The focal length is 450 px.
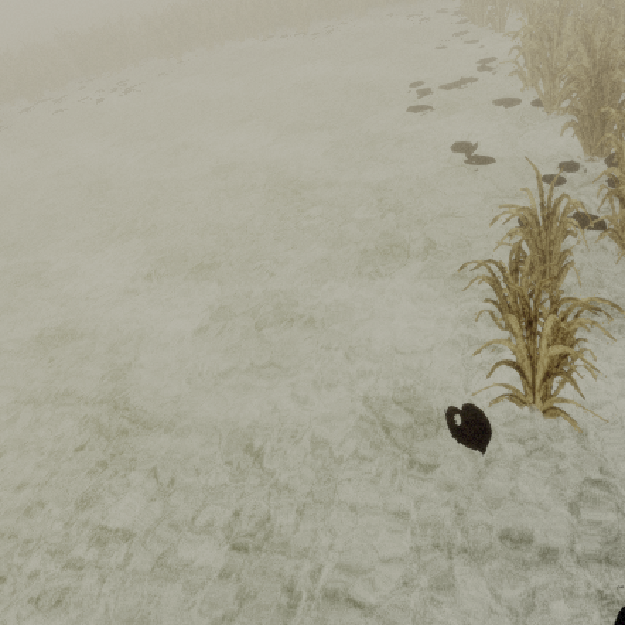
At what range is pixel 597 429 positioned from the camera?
440 cm

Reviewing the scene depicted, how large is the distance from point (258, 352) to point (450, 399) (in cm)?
246

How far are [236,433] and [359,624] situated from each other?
85.8 inches

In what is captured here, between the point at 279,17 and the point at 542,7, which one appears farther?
the point at 279,17

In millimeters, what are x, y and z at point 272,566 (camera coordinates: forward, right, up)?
(4256, -382, -2237)

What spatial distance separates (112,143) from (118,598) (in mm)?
12681

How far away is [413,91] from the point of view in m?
11.3

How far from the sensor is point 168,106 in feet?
48.2

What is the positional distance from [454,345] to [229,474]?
2.93 m

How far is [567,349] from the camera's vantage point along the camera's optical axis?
11.3ft

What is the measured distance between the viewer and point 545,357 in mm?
3753

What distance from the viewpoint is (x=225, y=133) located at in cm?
1193

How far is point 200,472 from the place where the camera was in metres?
5.02

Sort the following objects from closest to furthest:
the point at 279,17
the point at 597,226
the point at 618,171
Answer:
the point at 618,171 < the point at 597,226 < the point at 279,17

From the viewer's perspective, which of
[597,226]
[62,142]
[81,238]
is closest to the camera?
[597,226]

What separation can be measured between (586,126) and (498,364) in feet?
16.3

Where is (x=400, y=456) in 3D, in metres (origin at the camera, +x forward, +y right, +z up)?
(4.74, 0.86, -1.40)

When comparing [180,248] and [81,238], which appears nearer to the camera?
[180,248]

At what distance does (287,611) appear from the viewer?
4004 millimetres

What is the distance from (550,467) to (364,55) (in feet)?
45.6

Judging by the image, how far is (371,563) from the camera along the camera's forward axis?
4.13 metres

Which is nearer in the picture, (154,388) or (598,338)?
(598,338)

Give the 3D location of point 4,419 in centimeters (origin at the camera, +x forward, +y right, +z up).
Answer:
(610, -425, -145)
